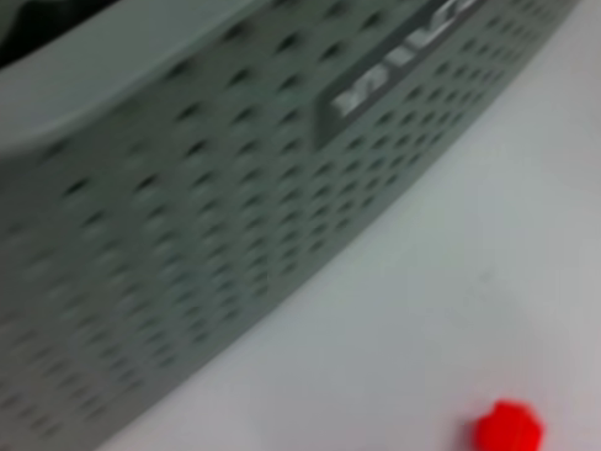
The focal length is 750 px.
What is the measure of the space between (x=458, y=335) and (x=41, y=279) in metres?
0.154

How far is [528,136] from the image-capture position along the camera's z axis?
27.0cm

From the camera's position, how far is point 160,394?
7.94 inches

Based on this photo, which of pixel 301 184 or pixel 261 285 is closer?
pixel 301 184

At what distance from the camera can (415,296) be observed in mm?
240

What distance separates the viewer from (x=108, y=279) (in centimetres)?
12.8

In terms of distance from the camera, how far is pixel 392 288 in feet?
0.792

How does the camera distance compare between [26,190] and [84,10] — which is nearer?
[26,190]

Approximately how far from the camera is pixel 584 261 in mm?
249

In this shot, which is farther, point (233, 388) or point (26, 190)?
point (233, 388)

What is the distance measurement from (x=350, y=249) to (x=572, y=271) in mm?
71

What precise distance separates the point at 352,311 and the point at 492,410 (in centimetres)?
5.0

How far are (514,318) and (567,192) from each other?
5.1 centimetres

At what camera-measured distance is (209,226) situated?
141mm

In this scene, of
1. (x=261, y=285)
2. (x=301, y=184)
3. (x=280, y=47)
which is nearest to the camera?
(x=280, y=47)

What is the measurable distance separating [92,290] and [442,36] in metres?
0.093

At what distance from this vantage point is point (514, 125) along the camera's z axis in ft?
0.890

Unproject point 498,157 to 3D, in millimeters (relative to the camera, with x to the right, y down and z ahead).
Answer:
(68, -24, 265)

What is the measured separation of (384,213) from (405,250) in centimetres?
1.5

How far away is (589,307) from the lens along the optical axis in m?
0.242

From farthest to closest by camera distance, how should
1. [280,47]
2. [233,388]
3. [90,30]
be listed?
1. [233,388]
2. [280,47]
3. [90,30]

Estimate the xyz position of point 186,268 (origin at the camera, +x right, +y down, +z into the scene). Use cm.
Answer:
(-2.3, 0.8, 14.8)

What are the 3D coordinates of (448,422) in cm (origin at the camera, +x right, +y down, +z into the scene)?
(4.3, 5.7, 22.4)
